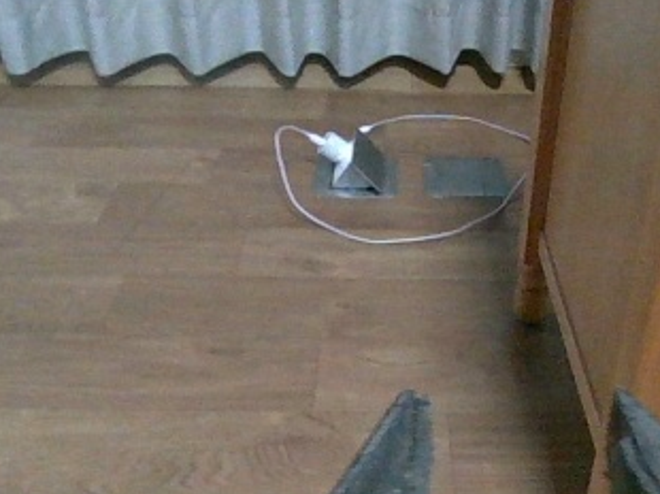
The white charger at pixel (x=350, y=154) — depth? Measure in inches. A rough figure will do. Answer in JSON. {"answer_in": 48}
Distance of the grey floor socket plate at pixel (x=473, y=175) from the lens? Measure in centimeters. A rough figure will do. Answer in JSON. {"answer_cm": 124}
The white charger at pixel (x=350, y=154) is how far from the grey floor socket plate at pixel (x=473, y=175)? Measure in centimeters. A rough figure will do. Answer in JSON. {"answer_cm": 18}
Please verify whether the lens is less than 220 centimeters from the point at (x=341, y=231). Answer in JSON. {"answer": true}
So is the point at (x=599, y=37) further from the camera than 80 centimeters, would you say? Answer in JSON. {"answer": false}
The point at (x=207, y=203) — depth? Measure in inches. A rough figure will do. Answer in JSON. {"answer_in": 47}
